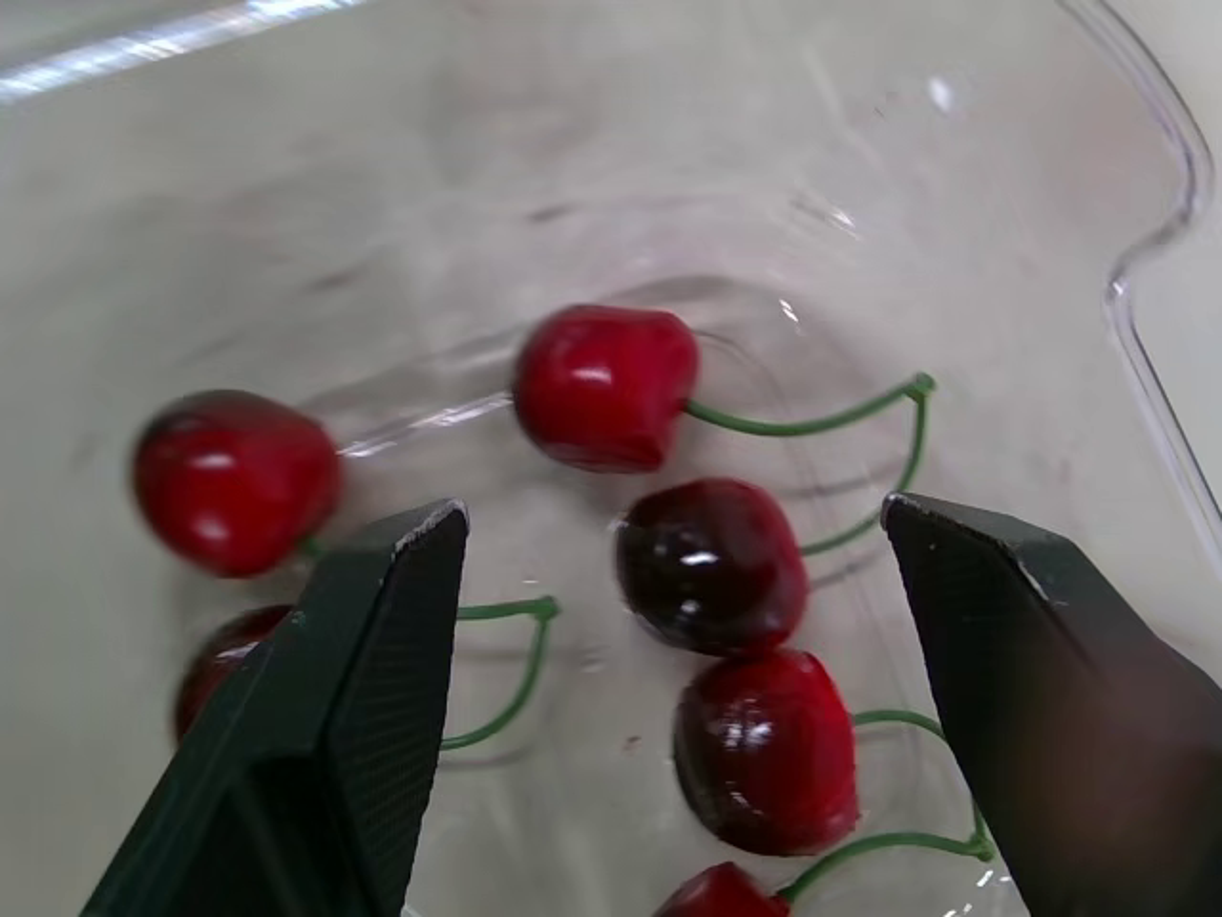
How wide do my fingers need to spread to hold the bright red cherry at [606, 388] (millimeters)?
31 mm
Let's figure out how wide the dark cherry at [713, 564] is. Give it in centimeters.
3.0 cm
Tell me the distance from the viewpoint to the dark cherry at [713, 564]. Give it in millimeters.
116 mm
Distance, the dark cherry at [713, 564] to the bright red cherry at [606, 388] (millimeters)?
33 mm
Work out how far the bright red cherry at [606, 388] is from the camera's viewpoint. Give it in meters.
0.123 m
